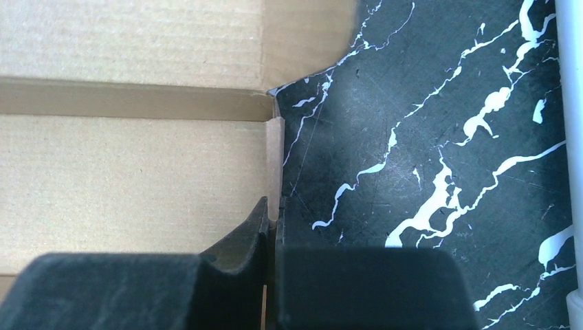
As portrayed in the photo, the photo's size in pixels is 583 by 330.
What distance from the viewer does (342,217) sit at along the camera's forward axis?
0.519ft

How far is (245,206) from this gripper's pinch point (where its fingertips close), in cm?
2.4

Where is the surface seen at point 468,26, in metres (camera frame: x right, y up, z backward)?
(0.085, 0.068, -0.142)

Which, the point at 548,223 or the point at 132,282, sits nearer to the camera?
the point at 132,282

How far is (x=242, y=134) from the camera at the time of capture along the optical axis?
162mm

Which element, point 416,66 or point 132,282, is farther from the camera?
point 416,66

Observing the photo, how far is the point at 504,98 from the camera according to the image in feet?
0.466

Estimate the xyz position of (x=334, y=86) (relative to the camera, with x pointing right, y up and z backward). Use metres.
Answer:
(0.022, 0.042, -0.154)

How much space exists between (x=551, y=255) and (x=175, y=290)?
18.1 cm

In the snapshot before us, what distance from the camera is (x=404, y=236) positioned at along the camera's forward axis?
154 millimetres

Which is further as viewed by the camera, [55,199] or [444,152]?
[55,199]

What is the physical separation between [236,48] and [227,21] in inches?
0.61

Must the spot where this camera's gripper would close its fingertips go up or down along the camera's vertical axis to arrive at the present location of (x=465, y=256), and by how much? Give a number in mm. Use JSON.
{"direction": "down", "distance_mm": 27}

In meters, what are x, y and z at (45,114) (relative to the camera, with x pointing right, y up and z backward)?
(-0.139, 0.030, -0.166)

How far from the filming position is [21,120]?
16.7cm

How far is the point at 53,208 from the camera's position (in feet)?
0.553

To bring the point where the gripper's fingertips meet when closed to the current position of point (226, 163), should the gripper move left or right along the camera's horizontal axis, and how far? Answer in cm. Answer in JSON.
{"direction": "left", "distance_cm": 2.8}

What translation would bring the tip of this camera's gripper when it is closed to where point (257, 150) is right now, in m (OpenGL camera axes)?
(-0.011, 0.027, -0.013)

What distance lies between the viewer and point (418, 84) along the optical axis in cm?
14.8

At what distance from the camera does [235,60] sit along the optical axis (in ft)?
0.527

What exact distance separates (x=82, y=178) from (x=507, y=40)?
0.232m

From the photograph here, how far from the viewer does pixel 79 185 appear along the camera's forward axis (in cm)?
16.7

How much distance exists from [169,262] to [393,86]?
14.3 centimetres

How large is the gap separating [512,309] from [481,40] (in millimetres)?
134

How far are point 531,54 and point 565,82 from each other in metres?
0.021

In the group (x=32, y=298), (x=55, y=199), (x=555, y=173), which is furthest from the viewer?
(x=55, y=199)

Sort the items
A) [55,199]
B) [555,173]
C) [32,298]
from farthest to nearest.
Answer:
[55,199] → [555,173] → [32,298]
